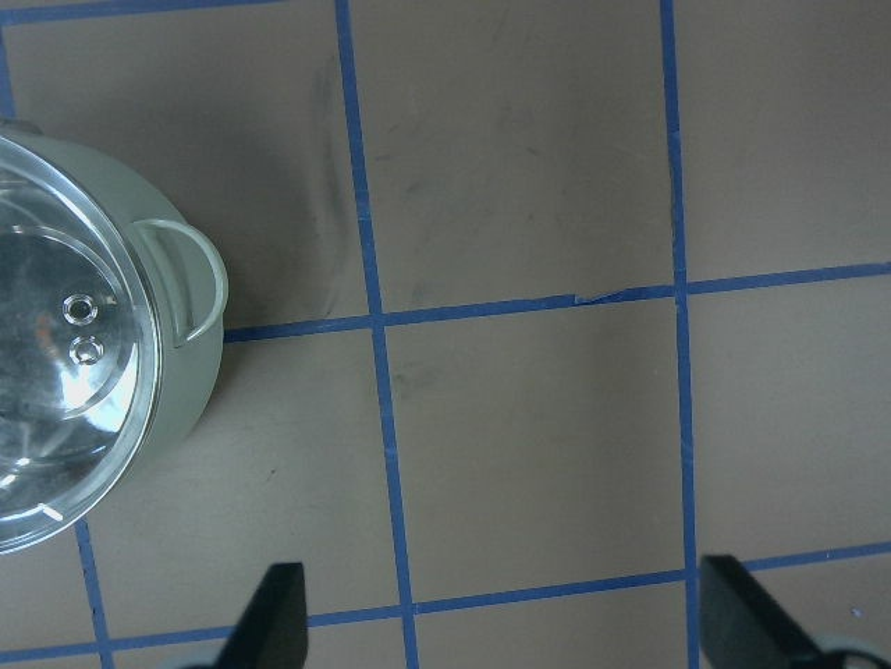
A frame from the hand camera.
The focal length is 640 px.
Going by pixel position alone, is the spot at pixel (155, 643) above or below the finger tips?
Below

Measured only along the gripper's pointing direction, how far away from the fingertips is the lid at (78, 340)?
About 11.1in

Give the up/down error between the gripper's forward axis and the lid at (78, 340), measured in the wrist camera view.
Up 1.1in

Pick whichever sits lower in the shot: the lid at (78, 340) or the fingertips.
The fingertips

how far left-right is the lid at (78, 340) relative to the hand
Left 10.4in

